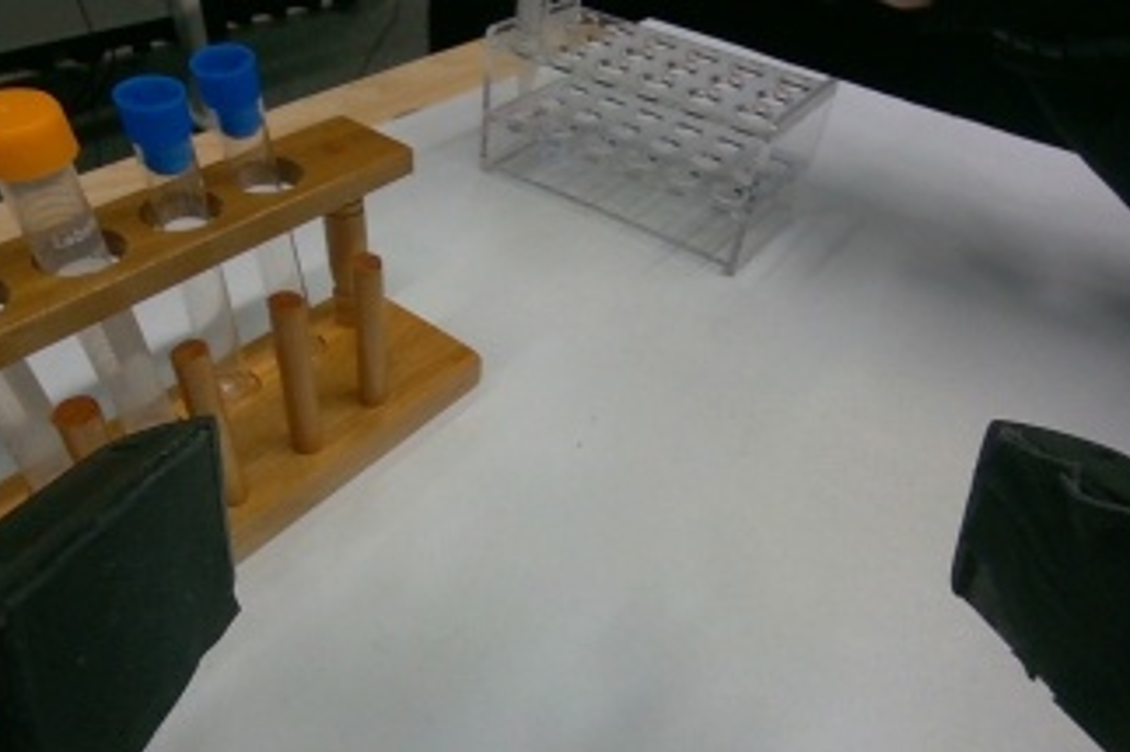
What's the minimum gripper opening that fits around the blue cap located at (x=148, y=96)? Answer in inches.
0.6 inches.
